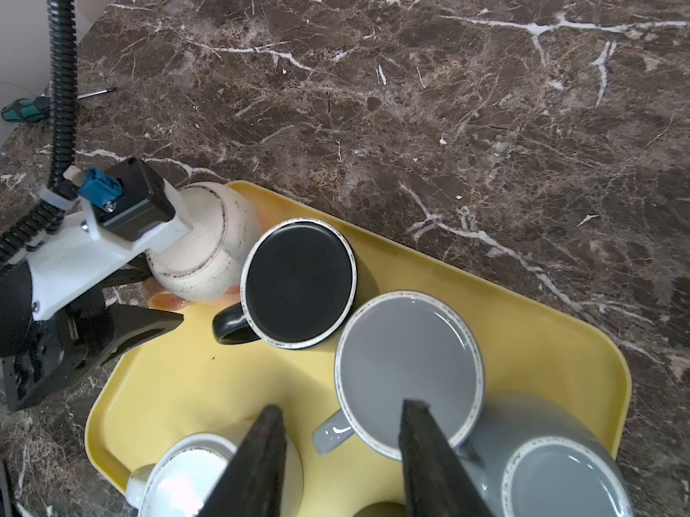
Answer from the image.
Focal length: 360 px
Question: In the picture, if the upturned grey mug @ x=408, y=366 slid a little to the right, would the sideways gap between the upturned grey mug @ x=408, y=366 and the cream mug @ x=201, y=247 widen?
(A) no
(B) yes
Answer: B

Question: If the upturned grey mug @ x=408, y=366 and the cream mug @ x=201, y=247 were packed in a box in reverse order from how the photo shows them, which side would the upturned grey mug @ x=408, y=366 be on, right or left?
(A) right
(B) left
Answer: B

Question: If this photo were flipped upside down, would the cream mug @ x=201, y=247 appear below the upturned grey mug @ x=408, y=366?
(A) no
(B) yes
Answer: B

